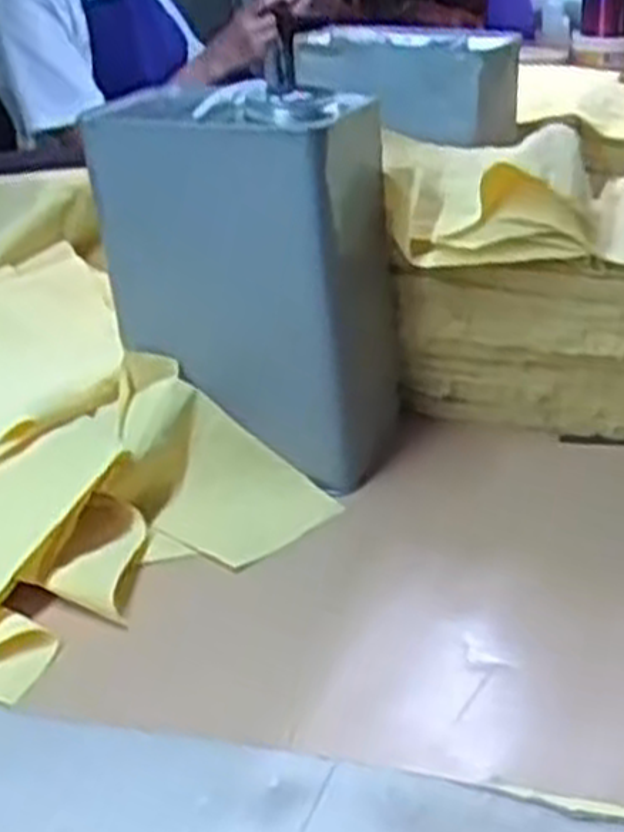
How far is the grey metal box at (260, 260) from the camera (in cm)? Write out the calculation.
Edge pixels: (321, 92), (321, 488)
Physical size: about 25.1 cm
Size in pixels = 488 - 92 = 396 px
Focal length: about 1140 px
Depth = focal length * physical size / size in pixels = 1140 * 25.1 / 396 = 72.3 cm
